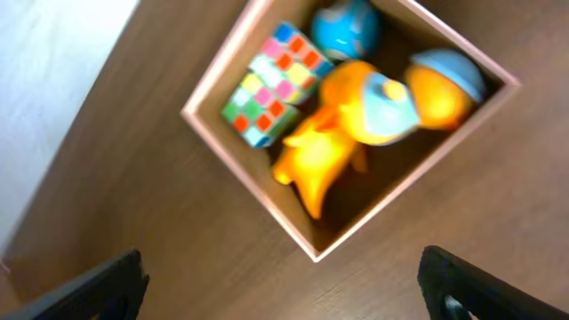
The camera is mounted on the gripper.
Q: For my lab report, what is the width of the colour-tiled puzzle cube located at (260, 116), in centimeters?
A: 6.5 centimeters
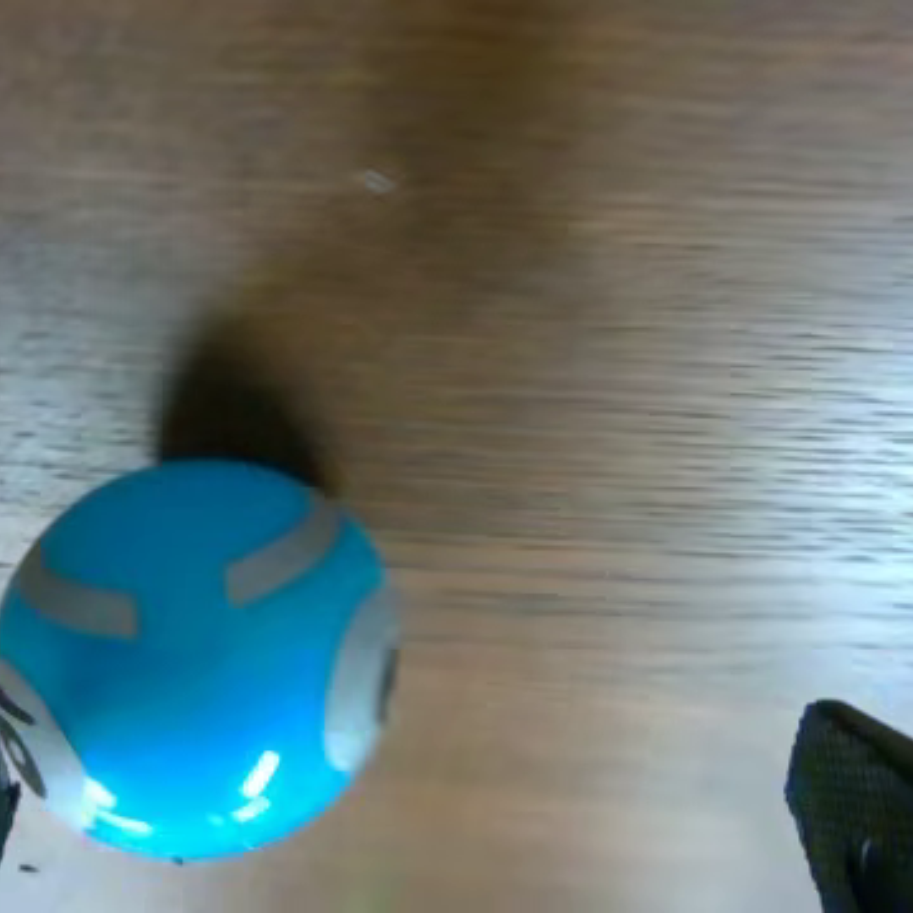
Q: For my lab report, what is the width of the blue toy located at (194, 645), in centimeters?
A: 5.2 centimeters
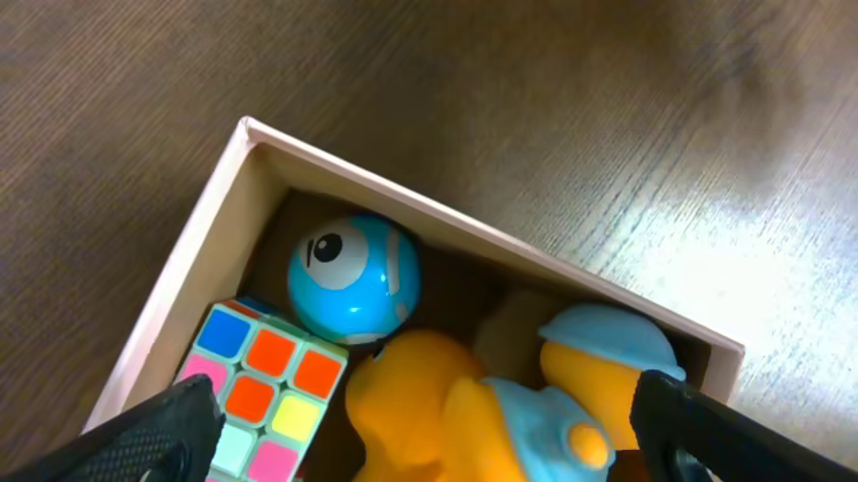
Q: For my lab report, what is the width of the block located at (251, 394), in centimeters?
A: 1.7 centimeters
